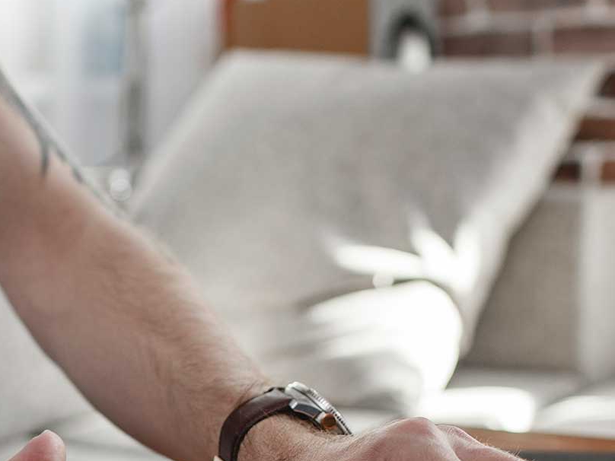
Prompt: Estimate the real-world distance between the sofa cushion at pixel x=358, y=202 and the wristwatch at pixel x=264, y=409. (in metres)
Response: 1.08

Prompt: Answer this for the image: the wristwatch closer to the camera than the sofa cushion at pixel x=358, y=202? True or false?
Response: True.

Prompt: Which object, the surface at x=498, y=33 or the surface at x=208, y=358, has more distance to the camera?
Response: surface at x=498, y=33

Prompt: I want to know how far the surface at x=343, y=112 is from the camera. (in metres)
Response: 2.22

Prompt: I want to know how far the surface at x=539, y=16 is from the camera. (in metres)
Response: 2.71

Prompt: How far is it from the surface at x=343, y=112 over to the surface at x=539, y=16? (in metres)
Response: 0.61

